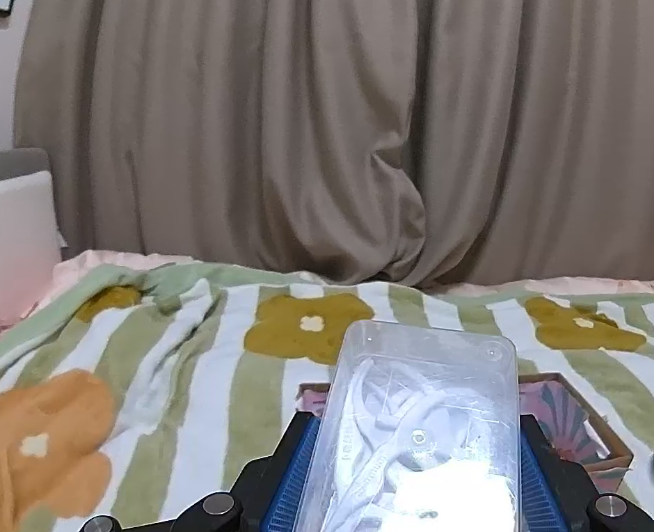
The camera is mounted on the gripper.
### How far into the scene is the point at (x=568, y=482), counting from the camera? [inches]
3.0 inches

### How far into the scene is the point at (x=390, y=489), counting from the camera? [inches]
3.8 inches

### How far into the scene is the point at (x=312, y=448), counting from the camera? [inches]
4.3 inches

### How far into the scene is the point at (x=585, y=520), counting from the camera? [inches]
2.4 inches

